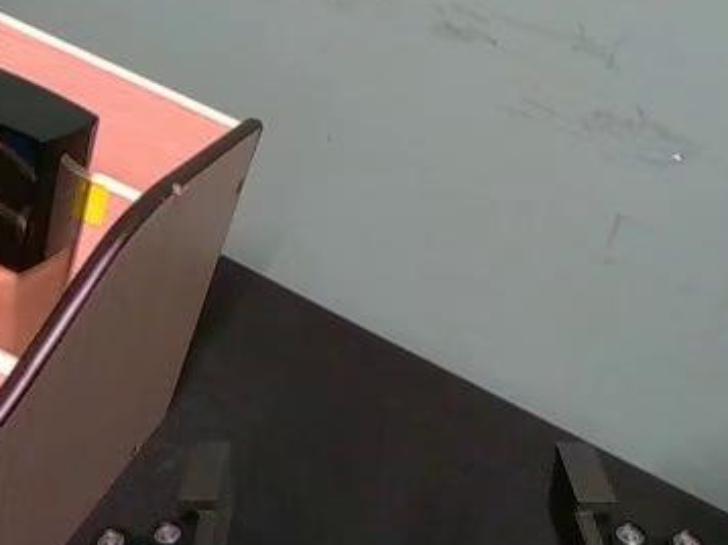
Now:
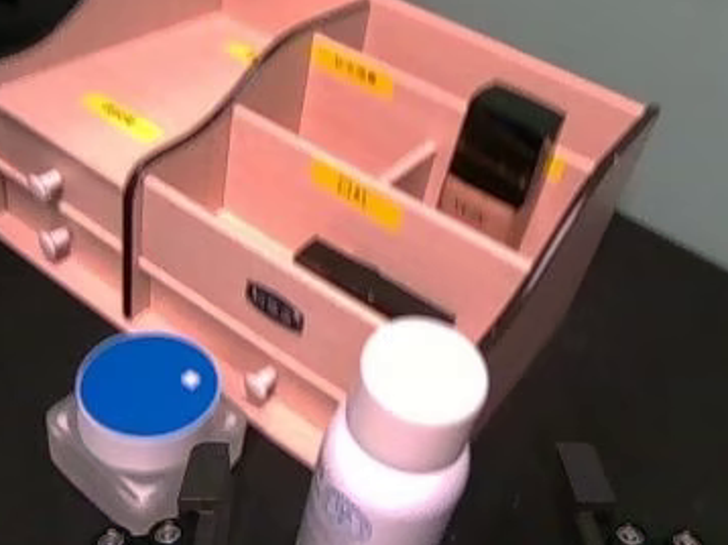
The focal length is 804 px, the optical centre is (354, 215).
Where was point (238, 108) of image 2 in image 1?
out of view
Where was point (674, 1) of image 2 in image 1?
[298, 9]
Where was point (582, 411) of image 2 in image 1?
out of view
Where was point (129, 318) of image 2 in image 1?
out of view
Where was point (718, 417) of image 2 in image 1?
[364, 543]
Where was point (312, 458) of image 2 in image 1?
out of view
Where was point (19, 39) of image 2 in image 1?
out of view
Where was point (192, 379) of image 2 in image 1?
out of view
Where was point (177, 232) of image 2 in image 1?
out of view
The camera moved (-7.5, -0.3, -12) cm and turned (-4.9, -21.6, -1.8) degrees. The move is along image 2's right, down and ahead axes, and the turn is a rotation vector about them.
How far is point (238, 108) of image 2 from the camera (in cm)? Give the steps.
Match in image 1: out of view, so can't triangulate
Depth by eye ~ 37.9 cm
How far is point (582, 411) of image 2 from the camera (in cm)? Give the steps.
Match in image 1: out of view, so can't triangulate
Depth by eye ~ 40.3 cm
